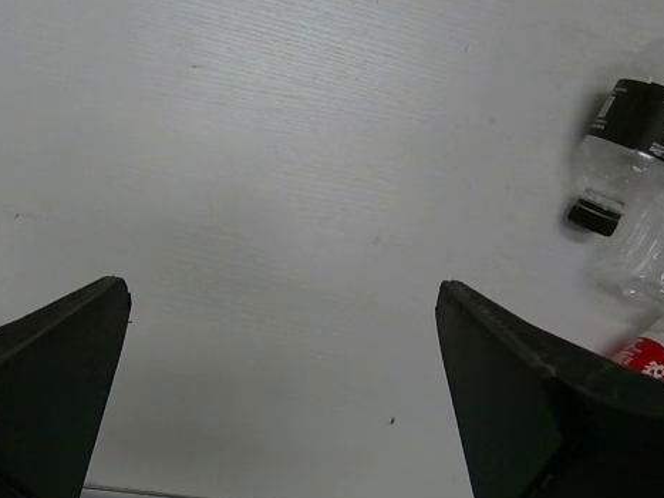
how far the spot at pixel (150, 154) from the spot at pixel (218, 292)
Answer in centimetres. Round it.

10 centimetres

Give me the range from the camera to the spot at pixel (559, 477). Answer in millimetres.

82 millimetres

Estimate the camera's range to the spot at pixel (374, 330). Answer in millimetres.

405 millimetres

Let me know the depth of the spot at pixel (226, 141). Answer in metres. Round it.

0.37 metres

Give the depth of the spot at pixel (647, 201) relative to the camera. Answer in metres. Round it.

0.42 metres

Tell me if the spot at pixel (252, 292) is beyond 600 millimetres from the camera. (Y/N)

N

